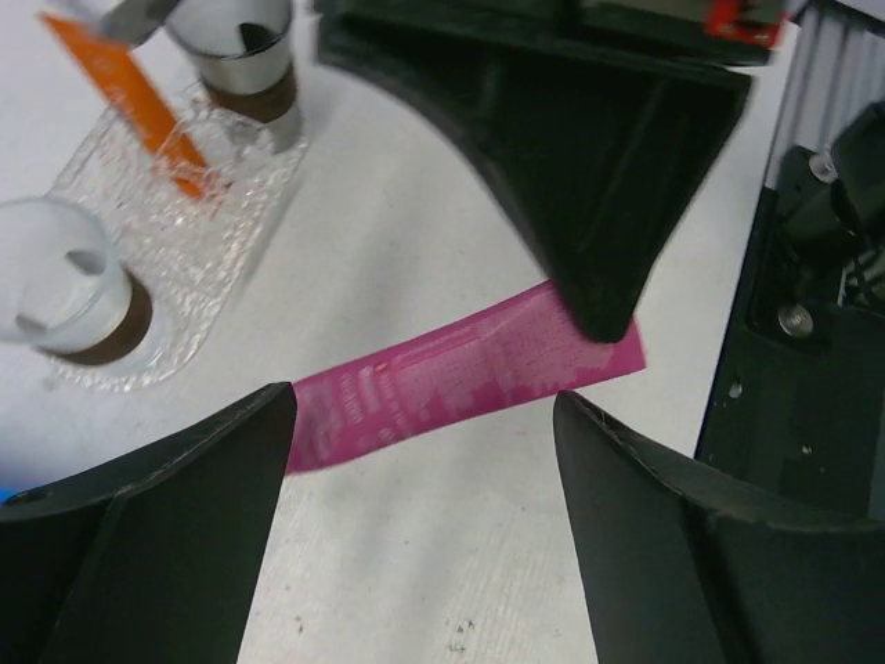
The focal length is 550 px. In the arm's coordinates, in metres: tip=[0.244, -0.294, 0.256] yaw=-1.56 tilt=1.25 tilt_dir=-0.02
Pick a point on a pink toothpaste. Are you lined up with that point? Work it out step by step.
Pink toothpaste: pixel (517, 352)
Where the gripper would land, going straight down: (416, 420)
Gap right in the image ~ 0.031 m
Gap up in the image ~ 0.021 m
Image right, in the arm's axes = (cos(yaw), sin(yaw)) = (cos(-1.56), sin(-1.56)) = (0.011, -1.000)
Image up, in the arm's axes = (-sin(yaw), cos(yaw)) = (1.000, 0.011)
Move = gap right * image right + gap up * image up = 0.031 * (0.011, -1.000) + 0.021 * (1.000, 0.011) = (0.021, -0.031) m
New position = tip + move = (0.244, -0.294) + (0.021, -0.031) = (0.265, -0.325) m
Distance to move = sqrt(0.021**2 + (-0.031)**2) = 0.037 m
Lined up (within 0.02 m)? 0.037 >= 0.02, so no
